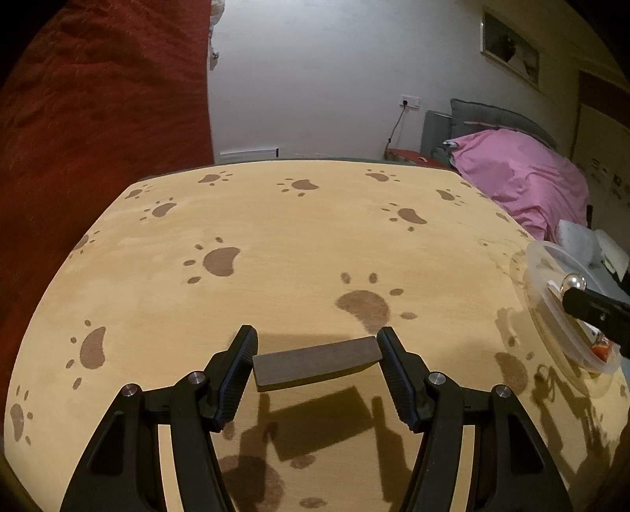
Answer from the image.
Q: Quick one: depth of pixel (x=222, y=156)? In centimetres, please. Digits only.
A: 146.9
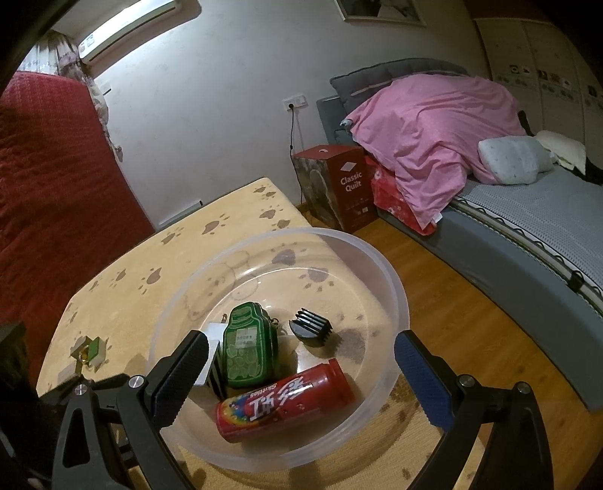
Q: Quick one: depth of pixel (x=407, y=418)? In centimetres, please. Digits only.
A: 11.4
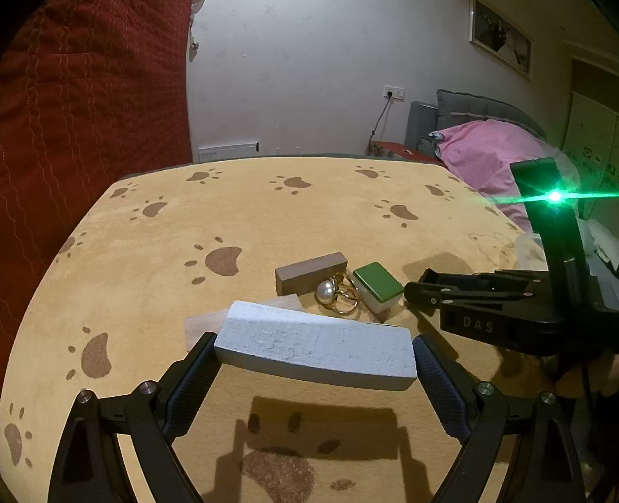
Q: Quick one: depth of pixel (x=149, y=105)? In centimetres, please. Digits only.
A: 63.8
